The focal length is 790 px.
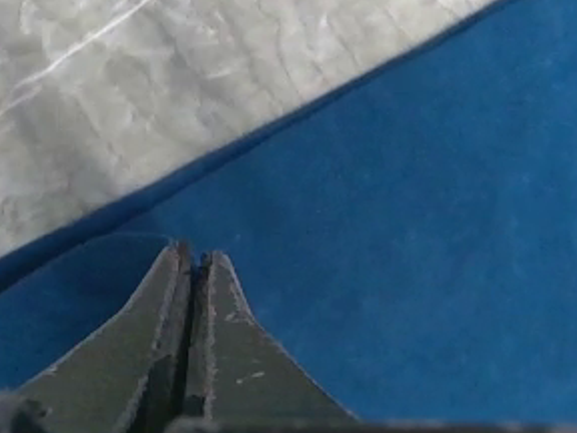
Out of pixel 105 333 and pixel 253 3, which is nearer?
pixel 105 333

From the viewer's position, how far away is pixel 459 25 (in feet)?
0.706

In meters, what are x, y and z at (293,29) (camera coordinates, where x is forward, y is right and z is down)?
(0.195, 0.001, -0.047)

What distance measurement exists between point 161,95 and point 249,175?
0.032 m

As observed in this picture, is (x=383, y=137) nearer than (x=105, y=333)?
No

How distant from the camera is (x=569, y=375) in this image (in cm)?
28.5

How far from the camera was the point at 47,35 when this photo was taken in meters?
0.170

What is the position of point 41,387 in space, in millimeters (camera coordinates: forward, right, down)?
(82, -26, 18)

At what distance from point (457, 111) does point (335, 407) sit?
6.10 inches

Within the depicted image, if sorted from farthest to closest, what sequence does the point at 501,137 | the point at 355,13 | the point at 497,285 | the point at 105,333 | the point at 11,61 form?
the point at 497,285 > the point at 501,137 > the point at 355,13 > the point at 11,61 > the point at 105,333

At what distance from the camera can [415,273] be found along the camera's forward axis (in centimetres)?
23.9

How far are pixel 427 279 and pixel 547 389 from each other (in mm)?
76

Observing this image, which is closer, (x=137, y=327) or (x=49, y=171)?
(x=137, y=327)

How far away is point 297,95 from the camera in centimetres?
20.2

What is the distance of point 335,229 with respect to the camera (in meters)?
0.221

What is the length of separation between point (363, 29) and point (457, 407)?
13.4 centimetres

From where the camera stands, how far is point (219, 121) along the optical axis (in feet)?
0.641

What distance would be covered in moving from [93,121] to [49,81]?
0.046 ft

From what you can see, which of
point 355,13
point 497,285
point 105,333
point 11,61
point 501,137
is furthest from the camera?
point 497,285

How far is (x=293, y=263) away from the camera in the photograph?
21.9 cm

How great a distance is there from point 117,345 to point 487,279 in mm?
177

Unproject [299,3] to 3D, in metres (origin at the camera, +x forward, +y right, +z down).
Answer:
(0.193, 0.003, -0.053)

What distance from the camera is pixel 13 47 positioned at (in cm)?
16.8
